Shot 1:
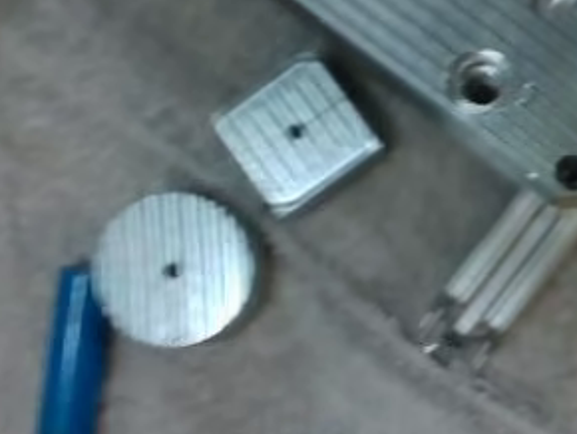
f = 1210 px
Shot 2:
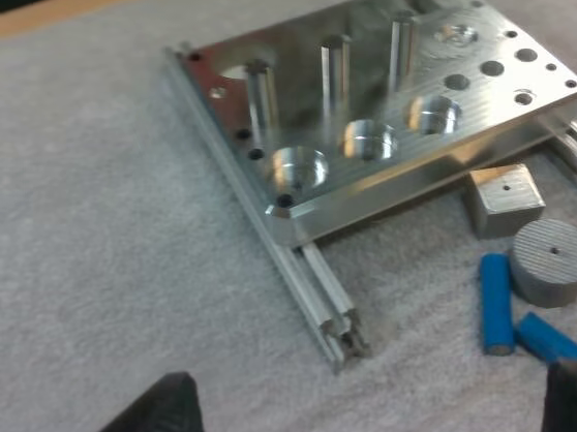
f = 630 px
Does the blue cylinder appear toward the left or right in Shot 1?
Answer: left
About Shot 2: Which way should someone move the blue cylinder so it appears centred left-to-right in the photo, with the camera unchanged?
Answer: left
